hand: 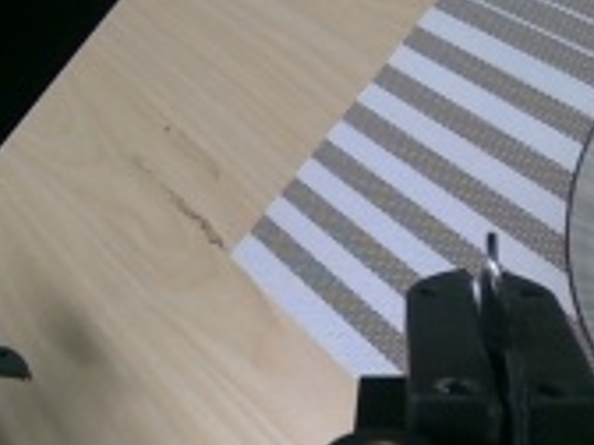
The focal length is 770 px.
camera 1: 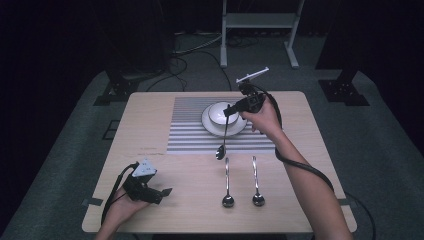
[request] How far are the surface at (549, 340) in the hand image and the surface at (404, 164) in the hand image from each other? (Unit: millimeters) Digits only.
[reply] 254
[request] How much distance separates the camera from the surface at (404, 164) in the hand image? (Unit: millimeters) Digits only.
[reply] 335
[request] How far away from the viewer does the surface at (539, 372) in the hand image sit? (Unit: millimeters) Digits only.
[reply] 77
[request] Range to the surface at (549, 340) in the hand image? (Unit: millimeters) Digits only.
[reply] 85
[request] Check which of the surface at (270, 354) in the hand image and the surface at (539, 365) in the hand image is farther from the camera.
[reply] surface at (270, 354) in the hand image
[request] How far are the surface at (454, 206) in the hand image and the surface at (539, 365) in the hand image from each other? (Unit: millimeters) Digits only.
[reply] 237
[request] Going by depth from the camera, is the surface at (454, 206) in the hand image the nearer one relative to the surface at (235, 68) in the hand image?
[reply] yes
